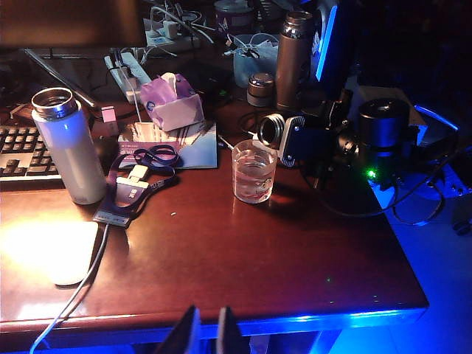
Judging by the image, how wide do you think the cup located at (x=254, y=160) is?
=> about 73mm
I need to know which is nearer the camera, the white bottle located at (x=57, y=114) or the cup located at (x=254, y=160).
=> the white bottle
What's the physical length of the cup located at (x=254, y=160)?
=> about 116mm
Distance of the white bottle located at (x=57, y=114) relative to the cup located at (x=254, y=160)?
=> about 311mm
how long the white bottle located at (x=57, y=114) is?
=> about 202mm
